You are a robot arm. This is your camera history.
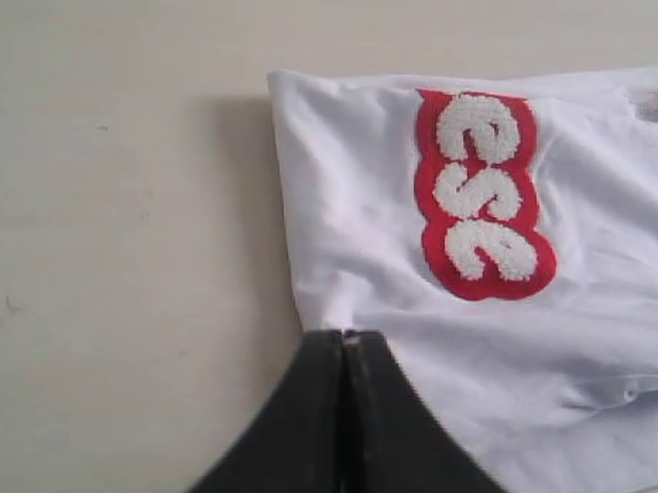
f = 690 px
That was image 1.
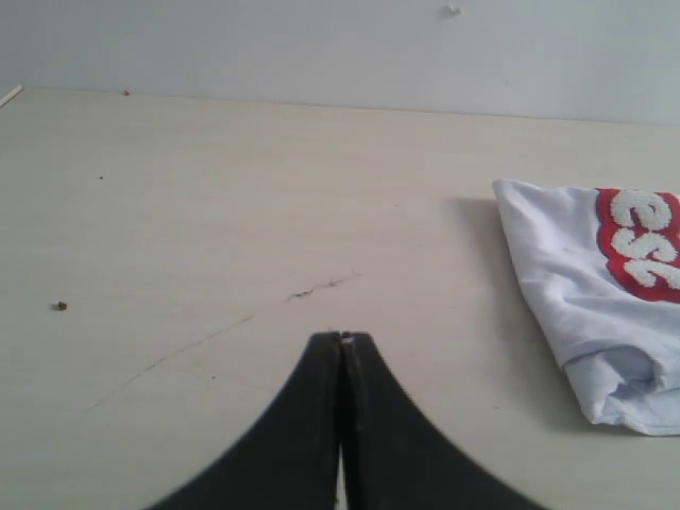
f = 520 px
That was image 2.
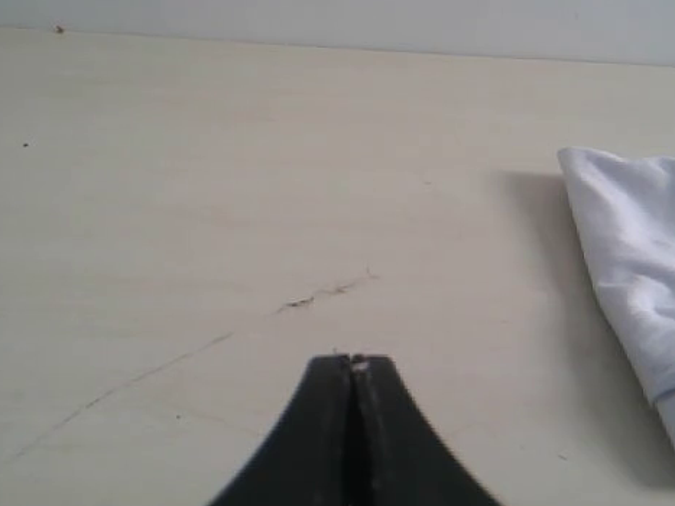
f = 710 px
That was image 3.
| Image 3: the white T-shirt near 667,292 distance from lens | 38.5 cm |
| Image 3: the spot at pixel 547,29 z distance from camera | 66.1 cm |
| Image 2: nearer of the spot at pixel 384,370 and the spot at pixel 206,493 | the spot at pixel 206,493 |
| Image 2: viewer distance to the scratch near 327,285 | 39.5 cm |
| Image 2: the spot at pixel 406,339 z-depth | 35.5 cm |
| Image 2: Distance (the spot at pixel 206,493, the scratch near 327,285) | 33.5 cm |
